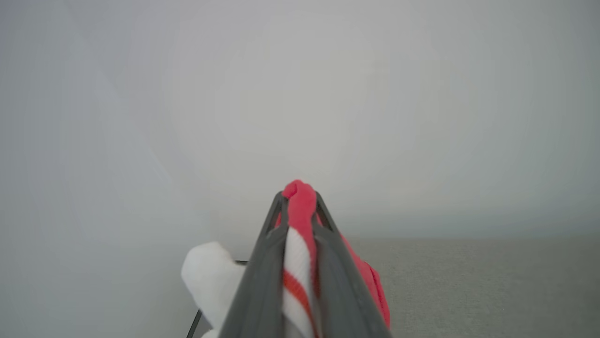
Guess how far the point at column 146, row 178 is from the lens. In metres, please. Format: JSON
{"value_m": 0.593}
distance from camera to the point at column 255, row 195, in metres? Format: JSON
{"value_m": 0.666}
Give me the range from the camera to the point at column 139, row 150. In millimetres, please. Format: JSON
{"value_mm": 575}
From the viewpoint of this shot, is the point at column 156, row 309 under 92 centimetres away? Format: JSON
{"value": true}
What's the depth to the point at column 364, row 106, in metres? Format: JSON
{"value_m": 0.460}
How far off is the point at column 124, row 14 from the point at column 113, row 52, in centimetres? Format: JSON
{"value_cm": 8.6}
